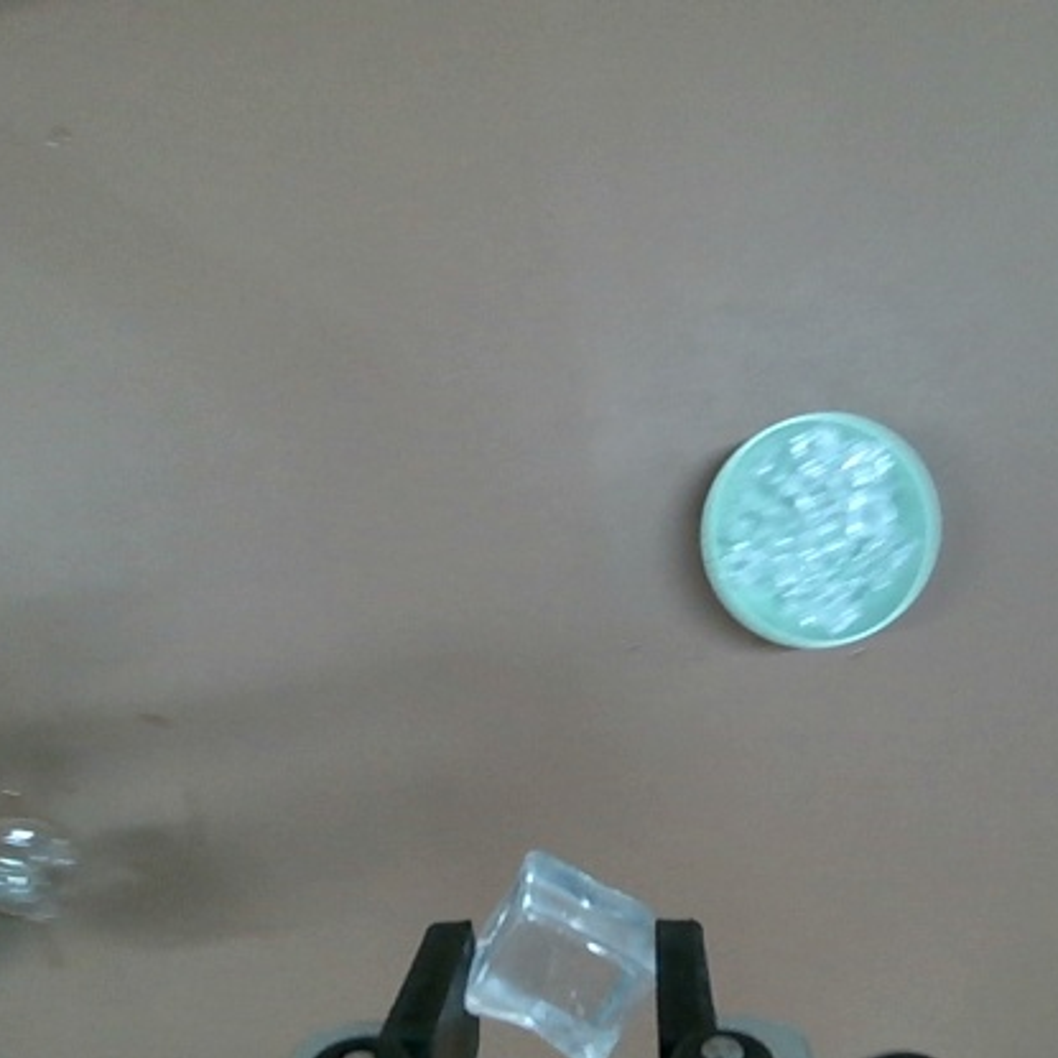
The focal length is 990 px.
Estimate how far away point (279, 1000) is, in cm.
65.0
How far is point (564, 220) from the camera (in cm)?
59.8
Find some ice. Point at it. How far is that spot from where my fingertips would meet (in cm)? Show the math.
Where the fingertips would meet: pixel (562, 975), depth ≈ 16.4 cm
Ice: pixel (562, 970), depth ≈ 16.9 cm
Forward = object depth − fingertip depth = 16.9 − 16.4 = 0.5 cm
Right of the fingertips ≈ 0.0 cm
Down from the fingertips ≈ 0.1 cm
Distance = √(forward² + right² + down²) = √(0.5² + 0.0² + 0.1²) = 0.5 cm
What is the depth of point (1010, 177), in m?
0.601
